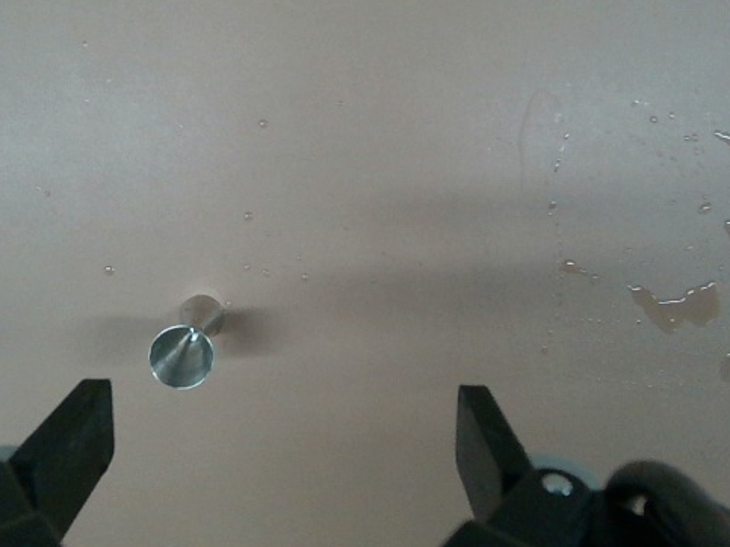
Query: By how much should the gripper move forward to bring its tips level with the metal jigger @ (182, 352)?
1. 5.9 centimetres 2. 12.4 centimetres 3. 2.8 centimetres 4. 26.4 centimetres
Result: 4. 26.4 centimetres
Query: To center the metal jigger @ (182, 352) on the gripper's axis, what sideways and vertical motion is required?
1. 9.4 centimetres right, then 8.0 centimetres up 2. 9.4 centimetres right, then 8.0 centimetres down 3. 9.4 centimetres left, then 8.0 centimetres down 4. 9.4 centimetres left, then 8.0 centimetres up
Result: 3. 9.4 centimetres left, then 8.0 centimetres down
